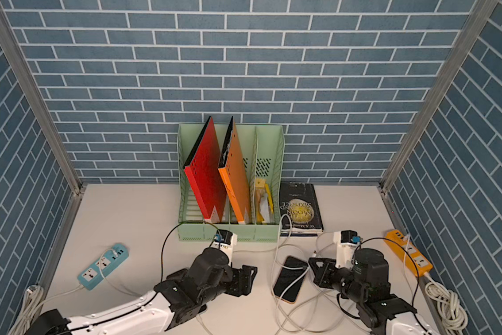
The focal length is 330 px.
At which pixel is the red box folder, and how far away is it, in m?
(204, 171), 0.860 m
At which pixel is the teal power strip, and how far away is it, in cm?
(90, 276), 95.5 cm
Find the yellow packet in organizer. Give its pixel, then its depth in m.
(264, 203), 1.119 m
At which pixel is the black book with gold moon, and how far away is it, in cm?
(298, 201), 115.2 cm
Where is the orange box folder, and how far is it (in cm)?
(232, 168), 91.1 cm
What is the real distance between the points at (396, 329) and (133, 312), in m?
0.457
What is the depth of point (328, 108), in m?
1.028
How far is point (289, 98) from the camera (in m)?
0.997
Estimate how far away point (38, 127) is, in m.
1.035
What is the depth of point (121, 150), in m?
1.154
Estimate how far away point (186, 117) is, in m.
1.047
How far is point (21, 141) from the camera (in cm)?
93.8
